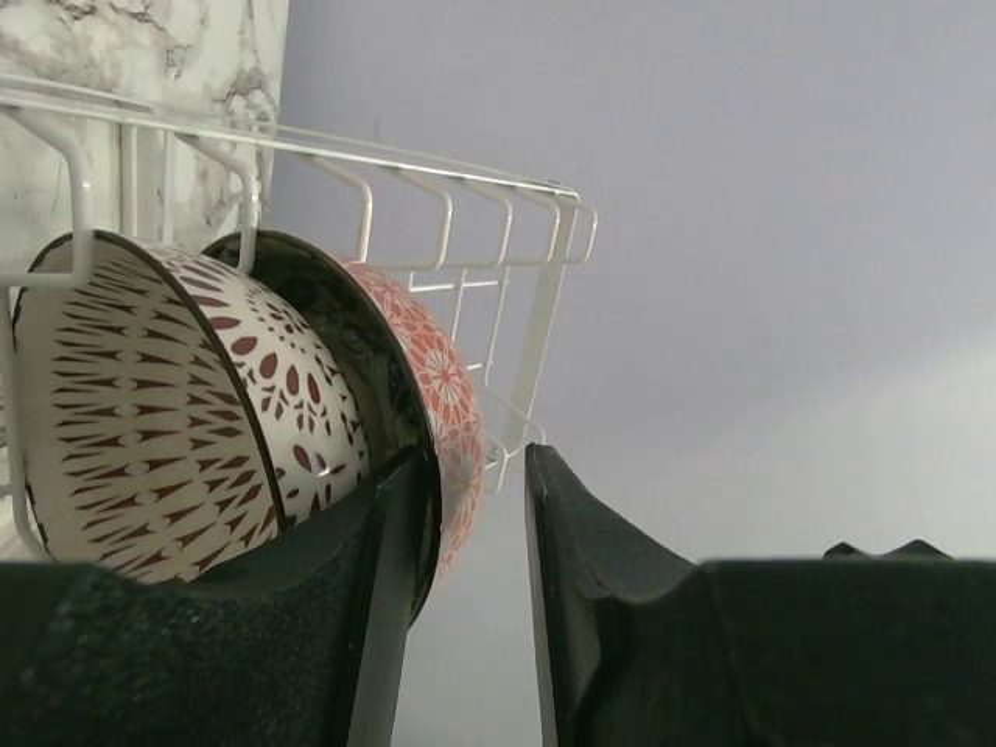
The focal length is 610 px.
How far away along the pointing direction is the orange-red bowl at <444, 389> from the gripper fingertips? No need to be exact. Answer: Approximately 7 mm.
how far is the dark bowl at <335, 335> in front of gripper along the direction its pointing
No need to be exact. Answer: 15 mm.
With 40 mm more along my pointing direction, would I still be short of the white lattice bowl at <171, 420>? Answer yes or no. Answer: No.
